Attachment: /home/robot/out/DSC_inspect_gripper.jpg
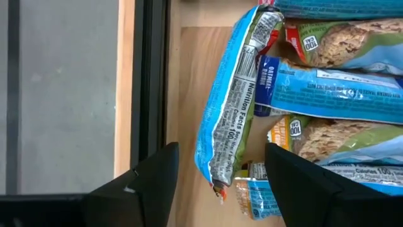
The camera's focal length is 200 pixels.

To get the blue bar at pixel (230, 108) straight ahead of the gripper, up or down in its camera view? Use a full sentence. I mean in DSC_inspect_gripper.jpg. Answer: Pointing the TCP at the blue bar at pixel (230, 108) means moving it in the image up.
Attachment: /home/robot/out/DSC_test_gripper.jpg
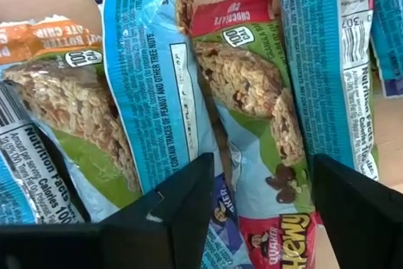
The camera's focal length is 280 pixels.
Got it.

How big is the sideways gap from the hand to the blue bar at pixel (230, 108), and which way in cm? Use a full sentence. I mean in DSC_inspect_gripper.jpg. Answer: The lateral move that lines the hand up with the blue bar at pixel (230, 108) is 0.7 cm right.
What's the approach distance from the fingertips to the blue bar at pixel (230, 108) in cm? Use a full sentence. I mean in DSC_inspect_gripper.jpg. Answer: The forward offset of the blue bar at pixel (230, 108) from the gripper's fingertips along the gripper's axis is 2.3 cm.
